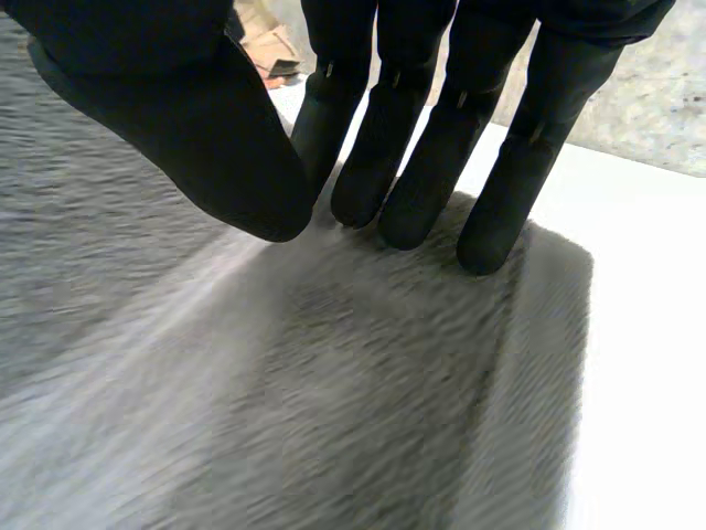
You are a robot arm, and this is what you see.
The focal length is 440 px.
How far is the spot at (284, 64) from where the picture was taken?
627 millimetres
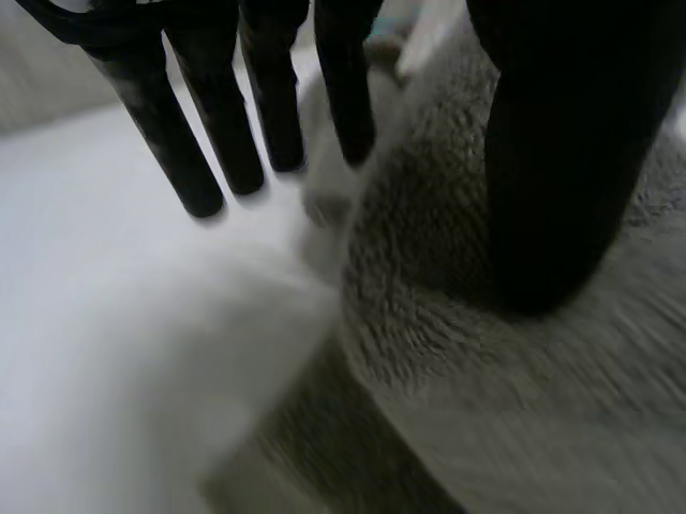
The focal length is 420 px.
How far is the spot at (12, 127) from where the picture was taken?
549 millimetres
